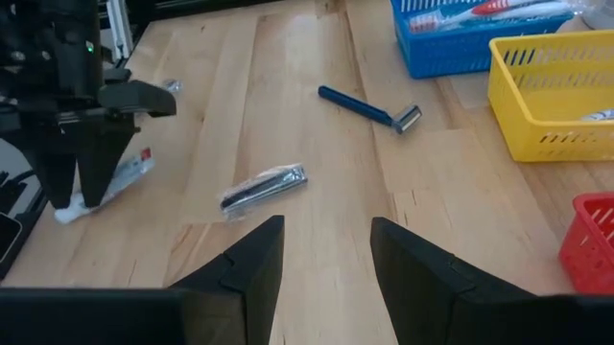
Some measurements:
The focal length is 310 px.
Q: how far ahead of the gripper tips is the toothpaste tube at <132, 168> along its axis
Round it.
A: 19 centimeters
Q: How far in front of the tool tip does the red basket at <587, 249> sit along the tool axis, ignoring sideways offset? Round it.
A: 6 centimeters
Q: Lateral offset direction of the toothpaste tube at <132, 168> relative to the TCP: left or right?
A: left
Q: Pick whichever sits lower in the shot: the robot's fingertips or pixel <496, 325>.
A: pixel <496, 325>
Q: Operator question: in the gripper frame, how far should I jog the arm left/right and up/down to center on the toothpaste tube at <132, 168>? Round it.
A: left 18 centimeters; down 4 centimeters
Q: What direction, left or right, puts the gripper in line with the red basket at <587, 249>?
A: right
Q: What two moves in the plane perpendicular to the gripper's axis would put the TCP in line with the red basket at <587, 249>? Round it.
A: right 15 centimeters; down 5 centimeters
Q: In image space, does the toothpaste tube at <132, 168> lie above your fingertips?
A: yes
